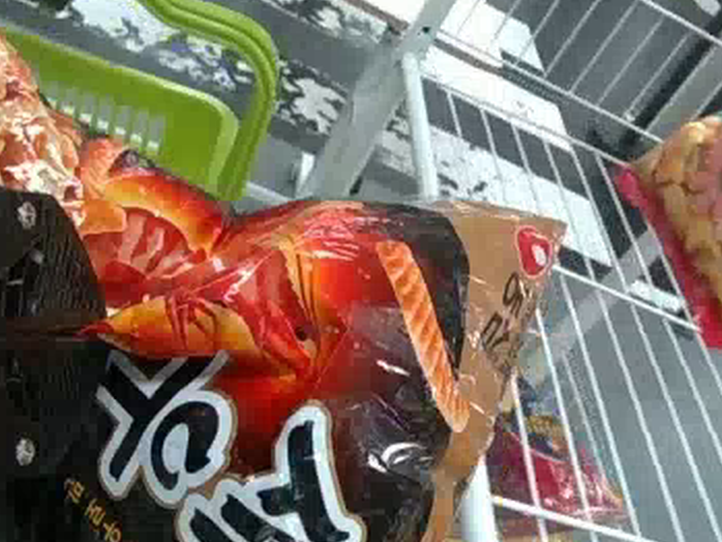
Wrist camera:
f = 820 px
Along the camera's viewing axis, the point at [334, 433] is 16.3 centimetres out.
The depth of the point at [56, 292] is 16.1 centimetres.
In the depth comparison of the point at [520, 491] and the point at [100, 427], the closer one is the point at [100, 427].
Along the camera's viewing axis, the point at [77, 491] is 17.4 centimetres out.
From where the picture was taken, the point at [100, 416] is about 17.7 centimetres away.
